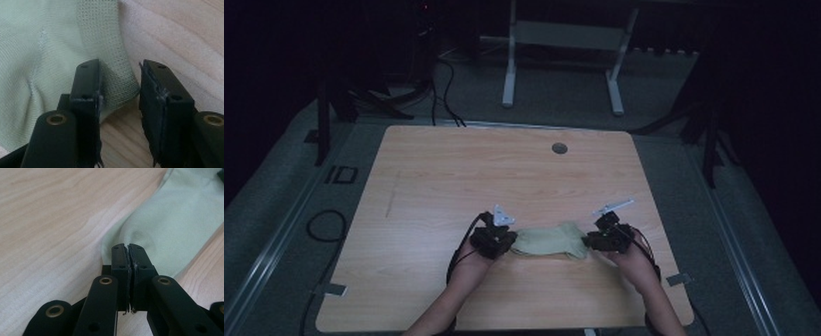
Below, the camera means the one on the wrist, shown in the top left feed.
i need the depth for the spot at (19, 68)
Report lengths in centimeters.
10.5 cm.
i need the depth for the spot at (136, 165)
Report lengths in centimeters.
11.5 cm.
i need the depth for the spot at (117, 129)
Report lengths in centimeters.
11.8 cm.
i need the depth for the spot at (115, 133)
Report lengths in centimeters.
11.8 cm.
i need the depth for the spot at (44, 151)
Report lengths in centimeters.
5.7 cm.
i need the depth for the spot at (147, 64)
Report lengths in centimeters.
9.1 cm.
